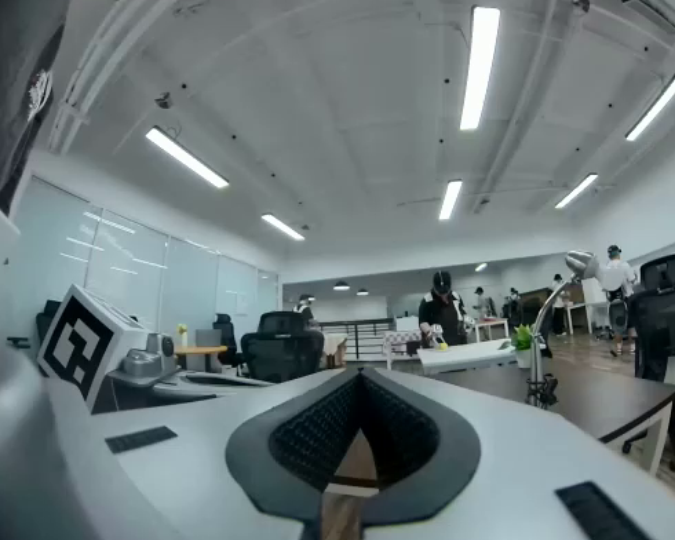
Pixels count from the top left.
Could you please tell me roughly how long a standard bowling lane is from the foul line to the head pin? It is about 18.3 metres, or 60 feet, long.
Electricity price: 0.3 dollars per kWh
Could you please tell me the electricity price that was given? 0.3 dollars per kWh
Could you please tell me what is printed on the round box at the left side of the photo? The box is actually cube-shaped rather than round, and it has a black and white square pattern on it.
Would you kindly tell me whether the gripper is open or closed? It's hard to tell from this view.
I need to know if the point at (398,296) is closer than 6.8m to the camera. yes
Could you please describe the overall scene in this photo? This is a wide-angle view of a bright, open indoor workspace with desks, dark office chairs and several people in the background. Long light fixtures hang from the pale ceiling, and there are glass panels along the left side. Part of the device holding the camera fills the foreground.
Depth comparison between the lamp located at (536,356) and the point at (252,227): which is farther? the point at (252,227)
